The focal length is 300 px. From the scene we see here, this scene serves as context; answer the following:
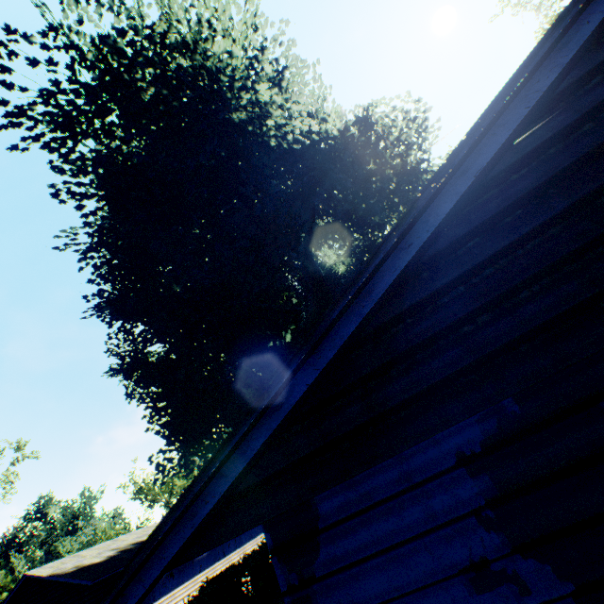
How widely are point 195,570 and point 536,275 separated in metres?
3.89

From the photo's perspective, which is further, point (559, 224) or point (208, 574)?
point (208, 574)

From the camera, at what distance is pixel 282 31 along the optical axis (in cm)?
1162

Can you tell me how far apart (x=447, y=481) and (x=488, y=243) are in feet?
5.67

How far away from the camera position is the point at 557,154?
2.28m

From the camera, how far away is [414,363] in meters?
2.30

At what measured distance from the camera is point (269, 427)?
2123 millimetres

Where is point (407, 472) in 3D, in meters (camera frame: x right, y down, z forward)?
(0.74, 1.20, 2.12)

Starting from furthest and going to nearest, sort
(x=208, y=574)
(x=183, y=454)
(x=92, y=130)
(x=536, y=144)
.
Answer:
1. (x=208, y=574)
2. (x=183, y=454)
3. (x=92, y=130)
4. (x=536, y=144)

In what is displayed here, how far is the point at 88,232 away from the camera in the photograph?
758 inches

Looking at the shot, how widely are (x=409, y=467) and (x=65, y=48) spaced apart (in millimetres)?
14152

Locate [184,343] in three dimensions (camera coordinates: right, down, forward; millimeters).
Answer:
(-6882, 2460, 17688)

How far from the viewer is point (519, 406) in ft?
6.39

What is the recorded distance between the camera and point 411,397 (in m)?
2.24

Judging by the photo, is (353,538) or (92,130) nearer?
(353,538)

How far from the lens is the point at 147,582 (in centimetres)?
220

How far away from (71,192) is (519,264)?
16.5m

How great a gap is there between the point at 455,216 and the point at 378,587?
2744 millimetres

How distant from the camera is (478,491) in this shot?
192 cm

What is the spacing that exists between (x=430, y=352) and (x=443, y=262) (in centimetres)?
73

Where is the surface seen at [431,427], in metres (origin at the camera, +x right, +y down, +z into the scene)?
(0.91, 0.89, 2.13)

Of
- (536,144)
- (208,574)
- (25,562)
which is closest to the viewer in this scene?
(536,144)
